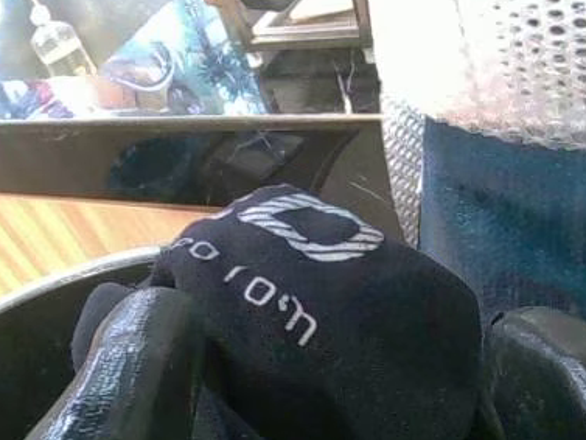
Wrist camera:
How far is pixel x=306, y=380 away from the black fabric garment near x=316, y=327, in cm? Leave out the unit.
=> 1.2
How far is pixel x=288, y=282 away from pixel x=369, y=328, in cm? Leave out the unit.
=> 2.1
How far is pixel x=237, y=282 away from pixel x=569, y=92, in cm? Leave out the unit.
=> 14.2
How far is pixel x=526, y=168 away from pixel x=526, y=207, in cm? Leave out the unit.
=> 2.1
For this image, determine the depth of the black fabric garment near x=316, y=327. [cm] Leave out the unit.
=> 13.4
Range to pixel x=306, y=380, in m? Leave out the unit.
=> 0.128
